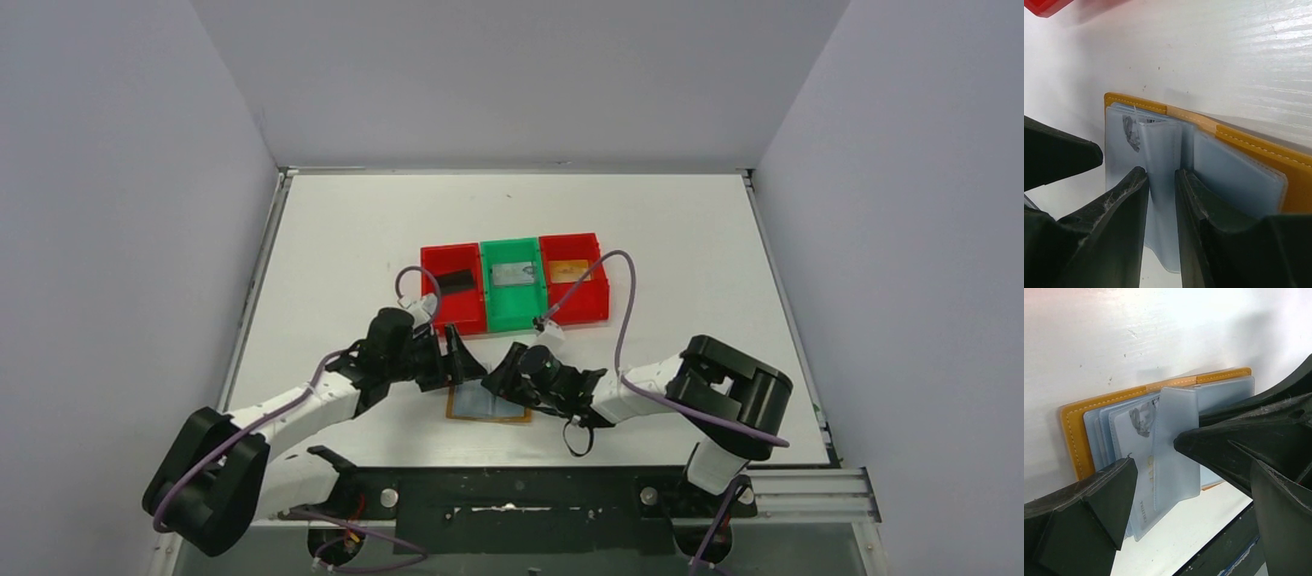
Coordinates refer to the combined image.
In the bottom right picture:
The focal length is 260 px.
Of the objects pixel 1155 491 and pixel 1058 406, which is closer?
pixel 1058 406

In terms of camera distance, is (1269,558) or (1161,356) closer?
(1269,558)

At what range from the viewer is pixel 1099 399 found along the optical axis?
159 millimetres

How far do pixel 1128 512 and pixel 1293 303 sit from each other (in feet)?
0.919

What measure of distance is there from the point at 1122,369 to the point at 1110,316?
3.0cm

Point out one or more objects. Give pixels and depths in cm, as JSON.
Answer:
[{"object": "credit card", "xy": [1143, 429], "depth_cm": 17.0}]

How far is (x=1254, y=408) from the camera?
190 millimetres

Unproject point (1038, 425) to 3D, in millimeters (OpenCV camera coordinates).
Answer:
(-67, -3, 143)

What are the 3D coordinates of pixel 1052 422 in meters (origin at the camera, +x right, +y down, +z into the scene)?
(-0.061, -0.005, 0.148)

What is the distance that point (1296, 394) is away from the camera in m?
0.182

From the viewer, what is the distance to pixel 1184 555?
0.254m

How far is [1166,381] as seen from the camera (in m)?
0.189

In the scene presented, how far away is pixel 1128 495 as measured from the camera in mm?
138

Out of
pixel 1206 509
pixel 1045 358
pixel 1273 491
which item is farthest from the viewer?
pixel 1206 509

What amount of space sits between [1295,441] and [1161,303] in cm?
12.4

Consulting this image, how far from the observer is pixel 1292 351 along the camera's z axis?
299 millimetres

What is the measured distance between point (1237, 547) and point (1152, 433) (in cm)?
22.9

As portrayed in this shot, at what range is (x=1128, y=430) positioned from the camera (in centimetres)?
16.2
